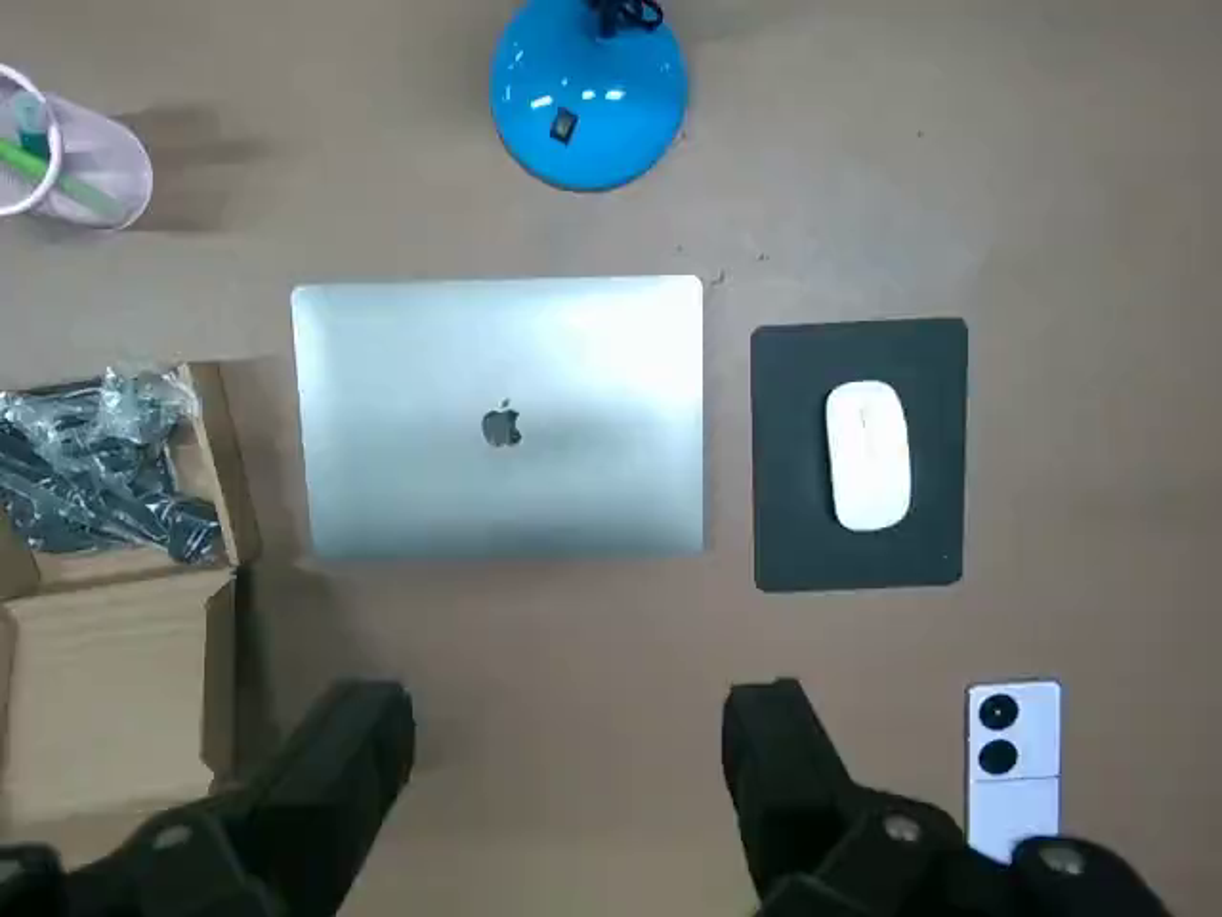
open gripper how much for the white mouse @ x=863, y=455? The white mouse @ x=863, y=455: about 6cm.
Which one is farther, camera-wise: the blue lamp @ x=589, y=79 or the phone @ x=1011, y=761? The phone is the farther one.
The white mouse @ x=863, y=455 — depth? Somewhere near 54cm.
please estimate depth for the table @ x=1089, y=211 The depth is 54cm.
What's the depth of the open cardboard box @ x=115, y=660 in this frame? Approximately 54cm.
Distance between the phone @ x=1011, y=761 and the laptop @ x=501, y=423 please The distance is about 50cm.
